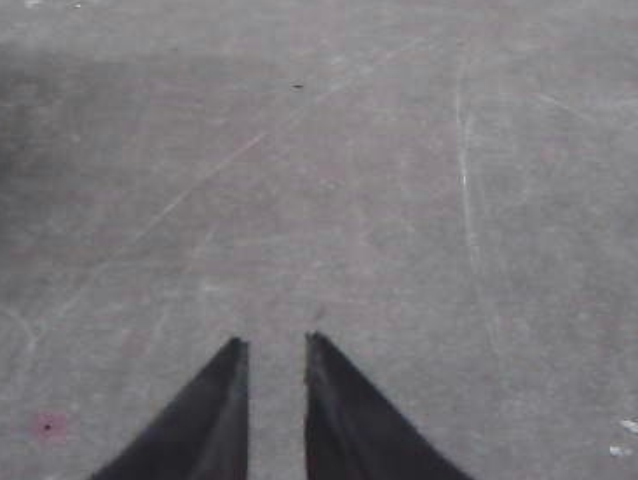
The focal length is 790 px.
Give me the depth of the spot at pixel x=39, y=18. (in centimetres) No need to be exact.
49 centimetres.
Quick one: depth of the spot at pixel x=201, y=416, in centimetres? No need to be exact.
10 centimetres.
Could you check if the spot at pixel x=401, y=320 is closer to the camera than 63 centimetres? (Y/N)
Y.
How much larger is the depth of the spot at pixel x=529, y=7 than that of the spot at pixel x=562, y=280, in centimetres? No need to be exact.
26 centimetres.
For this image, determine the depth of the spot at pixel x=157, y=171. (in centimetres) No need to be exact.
37 centimetres.
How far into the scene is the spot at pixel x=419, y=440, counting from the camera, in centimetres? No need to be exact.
9 centimetres.
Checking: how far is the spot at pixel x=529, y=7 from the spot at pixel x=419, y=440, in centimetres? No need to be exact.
57 centimetres.
